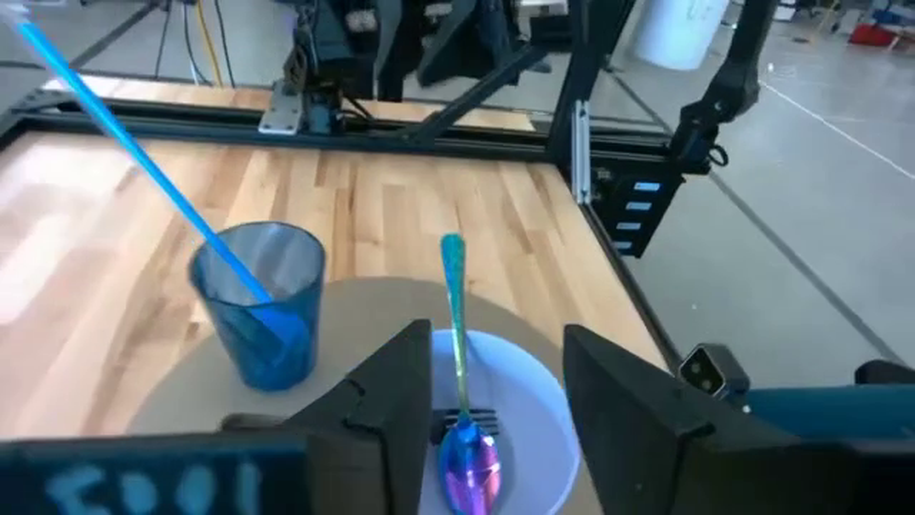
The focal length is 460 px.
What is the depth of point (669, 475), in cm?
6.3
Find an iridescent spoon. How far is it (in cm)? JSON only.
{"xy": [468, 455], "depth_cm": 31.4}
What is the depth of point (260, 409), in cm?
35.8
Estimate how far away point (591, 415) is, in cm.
8.8
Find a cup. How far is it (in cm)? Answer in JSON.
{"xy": [265, 331], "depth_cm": 31.4}
